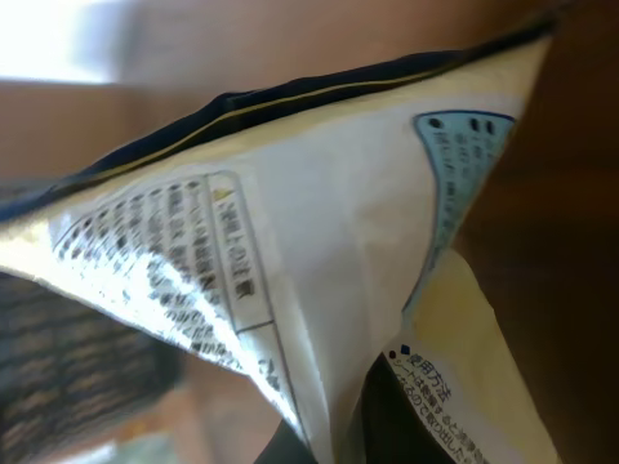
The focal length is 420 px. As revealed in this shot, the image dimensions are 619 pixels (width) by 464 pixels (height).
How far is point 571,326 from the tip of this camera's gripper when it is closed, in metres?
0.075

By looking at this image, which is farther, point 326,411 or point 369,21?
point 369,21

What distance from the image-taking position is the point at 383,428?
0.201 feet

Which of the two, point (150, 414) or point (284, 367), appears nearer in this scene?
point (284, 367)

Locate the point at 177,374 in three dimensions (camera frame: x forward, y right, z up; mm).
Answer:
(649, -200, -217)

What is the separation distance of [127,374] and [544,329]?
0.606m

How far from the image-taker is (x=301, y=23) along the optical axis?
217mm

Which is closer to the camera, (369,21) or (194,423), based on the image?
(369,21)

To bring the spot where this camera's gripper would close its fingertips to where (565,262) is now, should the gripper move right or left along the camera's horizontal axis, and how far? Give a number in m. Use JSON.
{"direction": "right", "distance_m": 0.069}

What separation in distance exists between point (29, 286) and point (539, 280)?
583 mm

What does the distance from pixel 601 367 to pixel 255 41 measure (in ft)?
0.820

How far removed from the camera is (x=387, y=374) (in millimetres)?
77

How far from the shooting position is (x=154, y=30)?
0.490 meters

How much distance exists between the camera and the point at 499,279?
13.6 centimetres

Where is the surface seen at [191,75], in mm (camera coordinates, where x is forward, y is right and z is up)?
(390, -108, 144)

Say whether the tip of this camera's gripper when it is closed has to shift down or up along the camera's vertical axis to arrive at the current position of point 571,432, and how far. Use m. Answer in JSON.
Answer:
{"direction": "down", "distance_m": 0.027}

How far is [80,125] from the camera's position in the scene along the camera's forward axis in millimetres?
955

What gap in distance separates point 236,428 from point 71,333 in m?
0.276

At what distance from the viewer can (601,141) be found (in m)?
0.103

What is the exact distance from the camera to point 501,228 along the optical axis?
13.4 centimetres

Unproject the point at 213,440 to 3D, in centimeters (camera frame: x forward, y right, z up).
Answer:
(52.7, -11.8, -25.9)

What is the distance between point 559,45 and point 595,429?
110 mm

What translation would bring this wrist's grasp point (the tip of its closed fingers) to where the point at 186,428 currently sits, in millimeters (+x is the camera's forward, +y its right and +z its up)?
(590, -202, -282)

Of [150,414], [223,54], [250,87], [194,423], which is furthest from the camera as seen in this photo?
[150,414]

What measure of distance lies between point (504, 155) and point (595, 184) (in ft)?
0.094

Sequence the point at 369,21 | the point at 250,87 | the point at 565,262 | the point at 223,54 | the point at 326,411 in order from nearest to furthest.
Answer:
the point at 326,411
the point at 565,262
the point at 369,21
the point at 250,87
the point at 223,54

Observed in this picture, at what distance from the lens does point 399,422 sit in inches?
2.45
